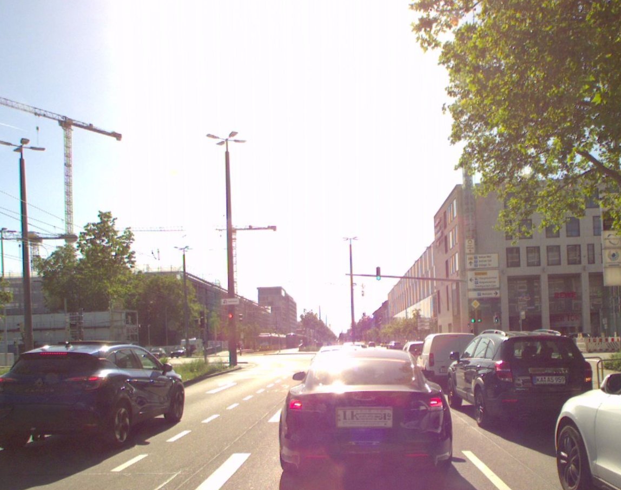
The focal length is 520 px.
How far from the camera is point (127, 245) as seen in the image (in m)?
18.7

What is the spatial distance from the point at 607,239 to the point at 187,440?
2779 centimetres

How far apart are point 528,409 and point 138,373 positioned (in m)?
6.39

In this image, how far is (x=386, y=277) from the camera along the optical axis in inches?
1304

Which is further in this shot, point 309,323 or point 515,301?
point 309,323

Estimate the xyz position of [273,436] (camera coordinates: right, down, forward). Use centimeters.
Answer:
(-61, 311, 833)

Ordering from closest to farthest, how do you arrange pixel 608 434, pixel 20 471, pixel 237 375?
pixel 608 434 → pixel 20 471 → pixel 237 375

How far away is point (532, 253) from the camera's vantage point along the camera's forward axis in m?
65.9

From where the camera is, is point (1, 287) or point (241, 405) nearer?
point (241, 405)

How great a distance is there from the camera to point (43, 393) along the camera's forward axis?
696 centimetres

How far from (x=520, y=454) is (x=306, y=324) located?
67.9 meters

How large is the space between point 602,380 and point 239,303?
98.1 feet

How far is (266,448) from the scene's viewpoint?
728 centimetres

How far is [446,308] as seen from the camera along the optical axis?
75777 millimetres

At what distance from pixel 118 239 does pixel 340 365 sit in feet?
50.4

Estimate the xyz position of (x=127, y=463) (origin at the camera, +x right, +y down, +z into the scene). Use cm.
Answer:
(-235, 277, 656)

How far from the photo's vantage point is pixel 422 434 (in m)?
5.01

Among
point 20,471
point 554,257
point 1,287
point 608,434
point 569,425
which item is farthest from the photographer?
point 554,257

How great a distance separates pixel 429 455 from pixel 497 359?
3.88 m

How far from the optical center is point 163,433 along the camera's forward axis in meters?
8.87

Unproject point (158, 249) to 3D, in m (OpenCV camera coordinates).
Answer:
(-9.49, 0.44, 34.34)

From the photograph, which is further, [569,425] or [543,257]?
[543,257]

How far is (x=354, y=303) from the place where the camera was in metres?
68.1
